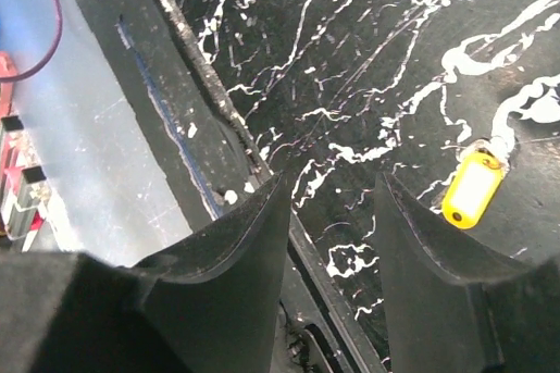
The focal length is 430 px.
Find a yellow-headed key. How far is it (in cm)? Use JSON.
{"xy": [473, 189], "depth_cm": 23.2}
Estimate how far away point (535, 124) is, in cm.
21.0
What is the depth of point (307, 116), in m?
0.307
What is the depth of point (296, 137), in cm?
31.8
